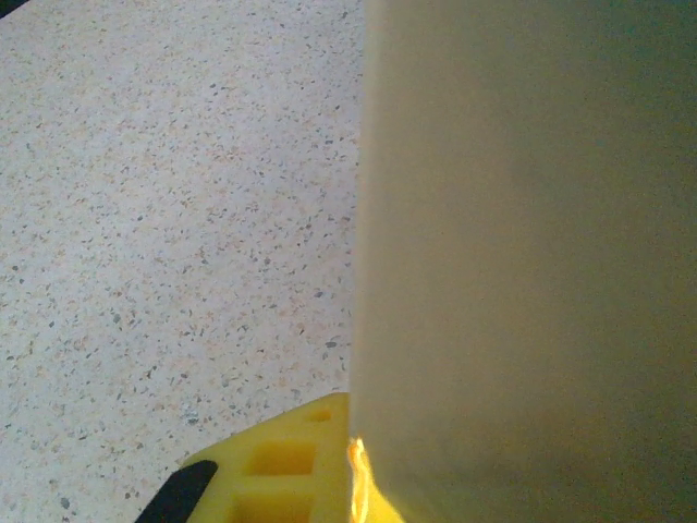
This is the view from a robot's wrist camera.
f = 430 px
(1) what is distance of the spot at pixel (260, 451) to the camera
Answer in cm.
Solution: 6.8 centimeters from the camera.
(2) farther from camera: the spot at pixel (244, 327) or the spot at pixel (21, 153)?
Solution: That's the spot at pixel (21, 153).
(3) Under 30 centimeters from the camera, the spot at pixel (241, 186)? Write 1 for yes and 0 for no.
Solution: 1
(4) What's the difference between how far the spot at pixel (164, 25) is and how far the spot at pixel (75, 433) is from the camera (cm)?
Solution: 13.9 centimeters behind.
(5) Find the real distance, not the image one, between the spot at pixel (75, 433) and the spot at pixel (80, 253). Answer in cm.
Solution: Approximately 10.3 centimeters.
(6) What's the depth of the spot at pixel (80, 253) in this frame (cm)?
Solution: Estimated at 24.8 centimeters.
